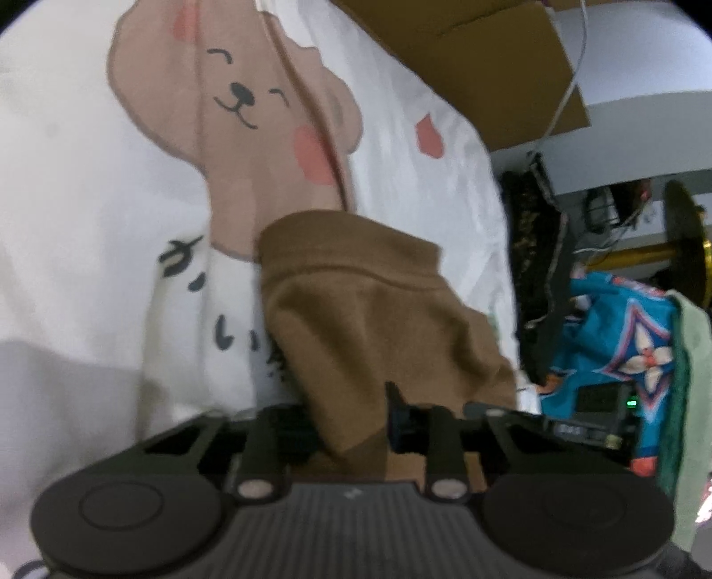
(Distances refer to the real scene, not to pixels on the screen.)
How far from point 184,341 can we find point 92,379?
35 mm

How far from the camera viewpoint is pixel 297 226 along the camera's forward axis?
13.0 cm

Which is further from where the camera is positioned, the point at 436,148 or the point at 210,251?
the point at 436,148

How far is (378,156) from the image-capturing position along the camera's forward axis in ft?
0.721

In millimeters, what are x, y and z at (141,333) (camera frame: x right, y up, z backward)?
(-66, -6, -88)

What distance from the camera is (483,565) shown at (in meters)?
0.039

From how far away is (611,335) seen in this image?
477mm

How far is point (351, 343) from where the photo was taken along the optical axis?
0.122m

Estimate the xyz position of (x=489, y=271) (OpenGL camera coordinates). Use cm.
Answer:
(16.7, 5.3, -37.3)

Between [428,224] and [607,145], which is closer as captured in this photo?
[428,224]

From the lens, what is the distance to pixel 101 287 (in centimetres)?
7.8

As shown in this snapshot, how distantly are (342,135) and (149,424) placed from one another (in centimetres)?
18.8

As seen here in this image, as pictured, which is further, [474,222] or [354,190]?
[474,222]

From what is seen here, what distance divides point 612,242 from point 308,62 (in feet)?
3.513

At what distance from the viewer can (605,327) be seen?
0.491 m

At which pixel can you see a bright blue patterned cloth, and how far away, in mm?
[623,339], 459 mm

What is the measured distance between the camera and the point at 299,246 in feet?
0.421

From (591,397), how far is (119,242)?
401 millimetres
